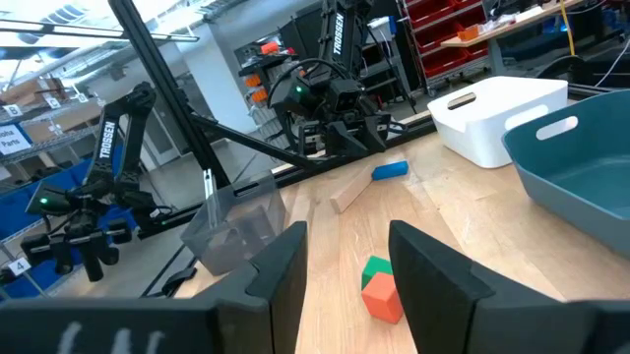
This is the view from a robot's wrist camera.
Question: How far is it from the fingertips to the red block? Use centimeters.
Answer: 20.4

